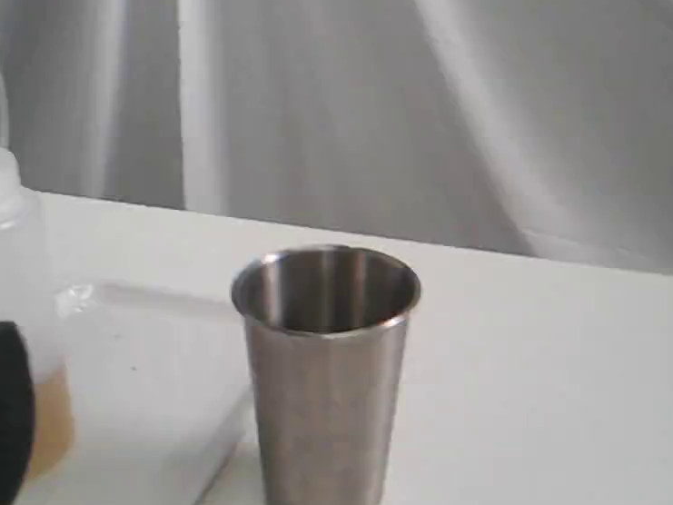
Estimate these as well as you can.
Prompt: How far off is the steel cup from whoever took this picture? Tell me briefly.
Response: I'd say 14.0 inches.

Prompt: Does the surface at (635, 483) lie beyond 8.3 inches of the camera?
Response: yes

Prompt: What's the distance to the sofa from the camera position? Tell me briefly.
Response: I can't find the sofa in this picture.

